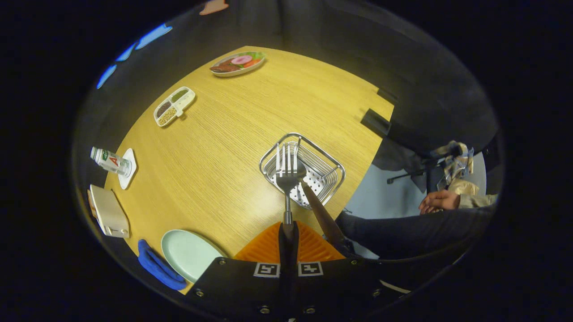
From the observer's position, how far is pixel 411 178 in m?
1.009

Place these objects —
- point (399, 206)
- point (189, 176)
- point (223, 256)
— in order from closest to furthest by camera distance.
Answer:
point (223, 256)
point (189, 176)
point (399, 206)

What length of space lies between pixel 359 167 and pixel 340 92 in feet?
0.772

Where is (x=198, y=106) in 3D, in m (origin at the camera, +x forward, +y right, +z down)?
(0.325, -0.261, -0.198)

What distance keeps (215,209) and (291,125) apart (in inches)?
9.52

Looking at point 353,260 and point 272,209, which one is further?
point 272,209

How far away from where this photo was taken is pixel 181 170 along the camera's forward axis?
26.5cm

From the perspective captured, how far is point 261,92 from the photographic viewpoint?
0.328 m

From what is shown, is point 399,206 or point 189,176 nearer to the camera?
point 189,176

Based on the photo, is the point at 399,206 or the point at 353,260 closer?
the point at 353,260

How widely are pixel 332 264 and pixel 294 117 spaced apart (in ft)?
0.984

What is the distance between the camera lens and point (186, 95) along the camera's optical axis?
326 mm

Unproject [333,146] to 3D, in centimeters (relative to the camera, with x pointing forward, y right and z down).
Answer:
(27.4, 8.5, -4.6)

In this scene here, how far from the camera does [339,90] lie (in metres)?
0.327

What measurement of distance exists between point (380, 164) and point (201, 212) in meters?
1.267

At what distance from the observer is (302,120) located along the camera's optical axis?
294mm

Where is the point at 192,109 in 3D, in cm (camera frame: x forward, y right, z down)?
(32.3, -28.1, -19.1)

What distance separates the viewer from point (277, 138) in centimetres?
28.1

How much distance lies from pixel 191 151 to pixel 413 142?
1310 millimetres

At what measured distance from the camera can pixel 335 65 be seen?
37.1cm

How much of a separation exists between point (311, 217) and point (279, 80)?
15.57 inches

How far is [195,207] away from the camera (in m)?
0.240

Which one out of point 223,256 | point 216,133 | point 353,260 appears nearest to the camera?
point 353,260
